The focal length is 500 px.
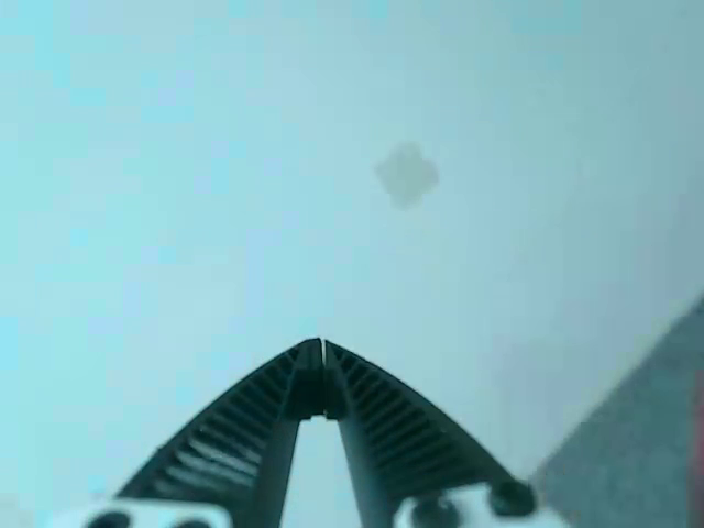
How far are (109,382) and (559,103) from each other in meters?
0.55

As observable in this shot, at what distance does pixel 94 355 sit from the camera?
472 millimetres

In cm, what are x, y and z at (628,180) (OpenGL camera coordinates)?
(31.3, 9.5, -56.3)

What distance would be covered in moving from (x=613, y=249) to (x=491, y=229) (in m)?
0.15

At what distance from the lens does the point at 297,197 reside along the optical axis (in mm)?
508

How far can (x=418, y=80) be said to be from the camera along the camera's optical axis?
52.5cm

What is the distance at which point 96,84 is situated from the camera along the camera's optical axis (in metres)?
0.47

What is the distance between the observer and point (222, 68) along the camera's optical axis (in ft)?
1.62

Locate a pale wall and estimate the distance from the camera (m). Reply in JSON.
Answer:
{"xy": [219, 164], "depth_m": 0.495}

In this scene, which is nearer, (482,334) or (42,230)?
(42,230)

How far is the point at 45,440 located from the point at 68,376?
0.207 feet

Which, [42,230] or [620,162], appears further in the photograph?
[620,162]

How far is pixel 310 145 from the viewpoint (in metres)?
0.51

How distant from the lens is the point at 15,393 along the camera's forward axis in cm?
46.2

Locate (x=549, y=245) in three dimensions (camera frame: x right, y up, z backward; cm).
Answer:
(22.0, 2.1, -55.2)

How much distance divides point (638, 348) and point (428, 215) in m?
0.29

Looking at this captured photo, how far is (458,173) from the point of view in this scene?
1.750 ft
